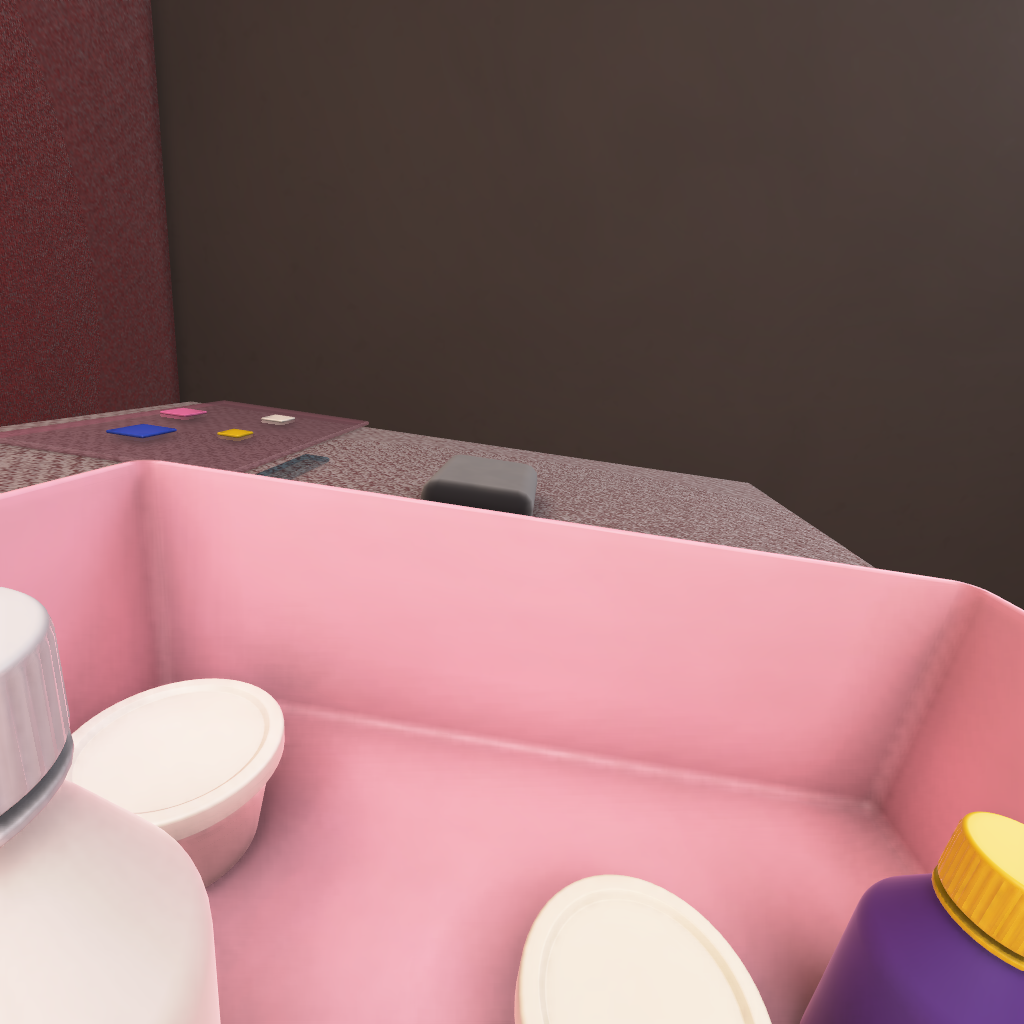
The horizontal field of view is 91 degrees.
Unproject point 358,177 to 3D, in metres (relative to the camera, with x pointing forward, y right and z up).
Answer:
(1.285, -0.393, 0.856)

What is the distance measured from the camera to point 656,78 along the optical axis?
117.3 centimetres

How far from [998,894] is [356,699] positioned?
24.1 centimetres

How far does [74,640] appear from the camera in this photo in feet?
0.68

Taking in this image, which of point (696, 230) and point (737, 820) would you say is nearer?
point (737, 820)

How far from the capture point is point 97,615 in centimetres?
21.8

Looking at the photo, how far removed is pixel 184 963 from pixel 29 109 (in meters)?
1.54

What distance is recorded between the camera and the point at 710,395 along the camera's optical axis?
1.37m

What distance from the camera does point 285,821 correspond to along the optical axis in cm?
20.6

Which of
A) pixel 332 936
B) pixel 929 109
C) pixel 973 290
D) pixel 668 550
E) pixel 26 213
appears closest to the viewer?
pixel 332 936

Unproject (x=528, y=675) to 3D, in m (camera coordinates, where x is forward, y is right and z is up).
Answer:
(0.248, 0.008, -0.081)

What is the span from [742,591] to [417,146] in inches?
56.66

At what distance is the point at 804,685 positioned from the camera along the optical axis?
237 millimetres

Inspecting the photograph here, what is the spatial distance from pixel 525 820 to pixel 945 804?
179mm

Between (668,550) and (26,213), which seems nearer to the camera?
(668,550)

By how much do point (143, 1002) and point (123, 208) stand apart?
65.62 inches

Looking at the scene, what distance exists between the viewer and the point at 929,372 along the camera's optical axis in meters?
1.31

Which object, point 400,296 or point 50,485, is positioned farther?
point 400,296

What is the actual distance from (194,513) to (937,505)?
70.41 inches

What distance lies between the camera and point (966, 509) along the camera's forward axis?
4.625ft

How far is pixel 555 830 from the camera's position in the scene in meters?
0.22

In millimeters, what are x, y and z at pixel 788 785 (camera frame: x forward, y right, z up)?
(255, 140, -139)

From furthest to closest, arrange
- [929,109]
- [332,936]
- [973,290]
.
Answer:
[973,290] → [929,109] → [332,936]
